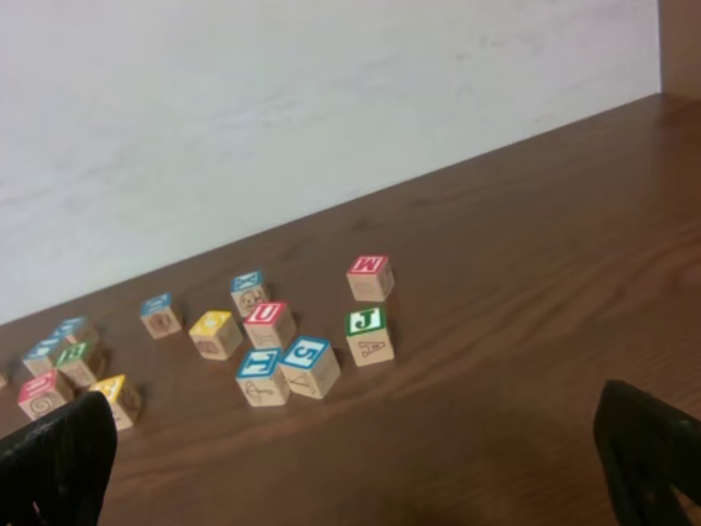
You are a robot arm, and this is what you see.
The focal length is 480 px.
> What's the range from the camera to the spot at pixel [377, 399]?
Roughly 32.7 centimetres.
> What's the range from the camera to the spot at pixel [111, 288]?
Roughly 60.8 centimetres.
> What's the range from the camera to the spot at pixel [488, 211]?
Roughly 50.6 centimetres.
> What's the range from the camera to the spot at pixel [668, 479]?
Roughly 7.5 centimetres.
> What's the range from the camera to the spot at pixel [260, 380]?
Roughly 33.8 centimetres.
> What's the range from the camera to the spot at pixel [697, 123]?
Roughly 54.2 centimetres.
